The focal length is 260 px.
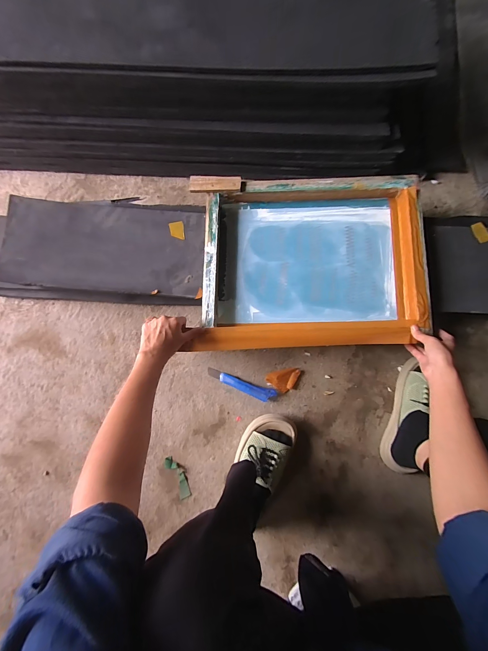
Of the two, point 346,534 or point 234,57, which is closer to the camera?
point 234,57

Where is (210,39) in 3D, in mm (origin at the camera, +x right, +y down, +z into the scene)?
(-61, -513, 465)

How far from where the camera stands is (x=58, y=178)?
69.9 cm

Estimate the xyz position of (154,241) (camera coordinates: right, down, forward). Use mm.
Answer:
(-205, -193, 596)

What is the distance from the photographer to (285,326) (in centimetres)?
52.1

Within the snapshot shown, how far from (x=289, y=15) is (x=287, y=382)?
0.684 m

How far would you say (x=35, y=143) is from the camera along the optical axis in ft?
2.039

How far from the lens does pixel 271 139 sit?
55.9 centimetres

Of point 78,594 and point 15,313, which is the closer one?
point 78,594

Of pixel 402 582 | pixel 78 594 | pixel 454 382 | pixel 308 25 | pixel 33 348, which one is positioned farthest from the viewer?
pixel 33 348

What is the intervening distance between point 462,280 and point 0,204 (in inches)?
45.17

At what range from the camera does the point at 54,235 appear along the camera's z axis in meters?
0.578

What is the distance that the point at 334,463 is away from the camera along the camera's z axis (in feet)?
1.858

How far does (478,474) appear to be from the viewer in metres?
0.298

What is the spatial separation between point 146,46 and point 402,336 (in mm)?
721

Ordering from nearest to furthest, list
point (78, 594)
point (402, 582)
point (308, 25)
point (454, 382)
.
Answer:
point (78, 594) < point (454, 382) < point (308, 25) < point (402, 582)

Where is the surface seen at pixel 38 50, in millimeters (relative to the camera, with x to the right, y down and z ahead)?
(-384, -512, 483)

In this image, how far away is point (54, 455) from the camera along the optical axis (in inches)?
23.23

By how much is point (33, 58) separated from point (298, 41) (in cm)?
49.0

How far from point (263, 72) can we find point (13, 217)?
0.610 m

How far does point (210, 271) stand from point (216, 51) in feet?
1.285

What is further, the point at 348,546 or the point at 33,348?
the point at 33,348

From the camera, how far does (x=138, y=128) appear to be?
567mm
